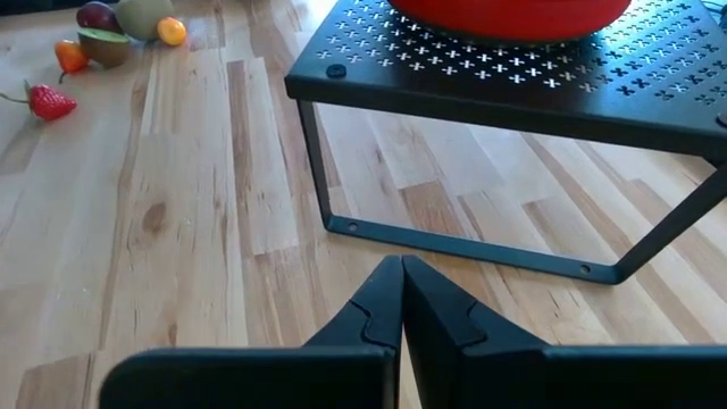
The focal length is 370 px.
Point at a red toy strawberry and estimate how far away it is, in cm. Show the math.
Location: (51, 106)
Opposite edges: (32, 112), (45, 85)
Size in pixels = √((45 - 32)² + (112 - 85)²) = 30 px
Real size ≈ 2.9 cm
Depth = focal length × real size / size in pixels = 370 × 2.9 / 30 = 35.8 cm
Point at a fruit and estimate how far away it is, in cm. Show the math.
Location: (105, 44)
Opposite edges: (100, 64), (106, 30)
Size in pixels = √((106 - 100)² + (64 - 30)²) = 35 px
Real size ≈ 3.9 cm
Depth = focal length × real size / size in pixels = 370 × 3.9 / 35 = 41.2 cm
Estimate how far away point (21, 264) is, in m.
0.27
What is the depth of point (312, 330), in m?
0.24
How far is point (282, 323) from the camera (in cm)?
23.8
